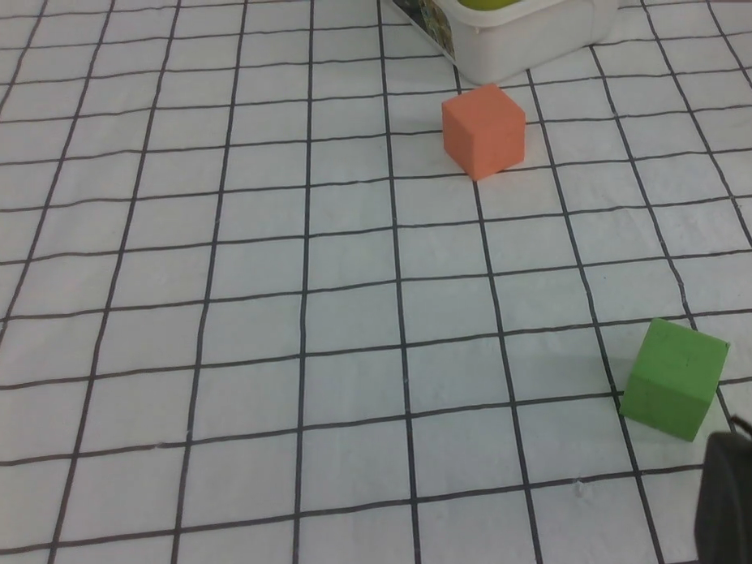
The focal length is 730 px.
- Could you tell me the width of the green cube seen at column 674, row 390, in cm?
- About 3.5 cm.
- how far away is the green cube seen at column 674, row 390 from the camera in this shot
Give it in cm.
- About 30.5 cm.
